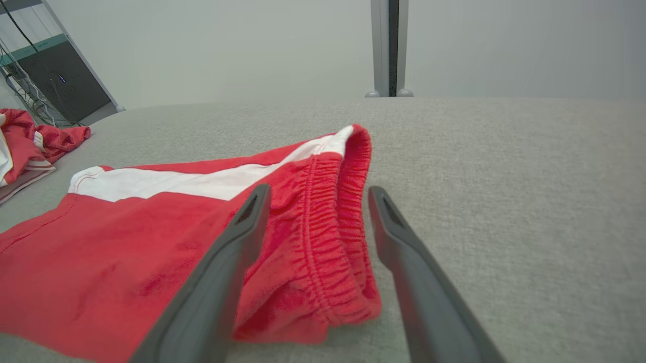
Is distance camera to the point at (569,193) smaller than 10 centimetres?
No

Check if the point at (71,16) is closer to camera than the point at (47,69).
Yes

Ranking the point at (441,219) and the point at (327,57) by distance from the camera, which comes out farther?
The point at (327,57)

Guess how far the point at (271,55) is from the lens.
62.1 centimetres

